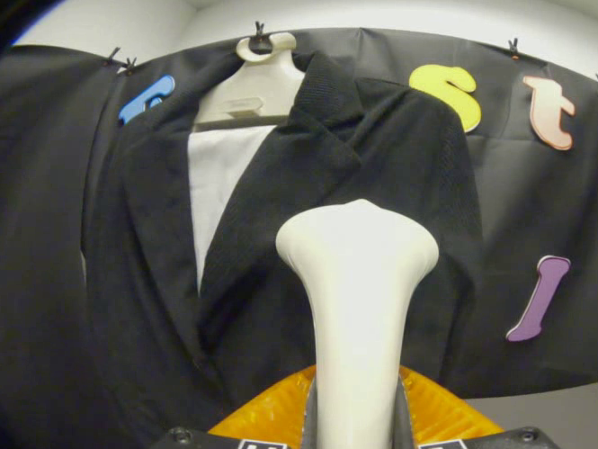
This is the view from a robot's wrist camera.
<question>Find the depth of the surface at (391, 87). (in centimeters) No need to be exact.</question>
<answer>About 24 centimeters</answer>
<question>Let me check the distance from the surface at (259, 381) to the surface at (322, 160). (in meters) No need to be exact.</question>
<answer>About 0.20 meters</answer>
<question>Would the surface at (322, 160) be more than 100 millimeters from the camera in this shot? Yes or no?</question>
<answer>Yes</answer>
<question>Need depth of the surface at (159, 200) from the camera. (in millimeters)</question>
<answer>About 239 millimeters</answer>
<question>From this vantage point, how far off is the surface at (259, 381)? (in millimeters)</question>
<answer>About 196 millimeters</answer>
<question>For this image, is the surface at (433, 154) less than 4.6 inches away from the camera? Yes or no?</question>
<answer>No</answer>
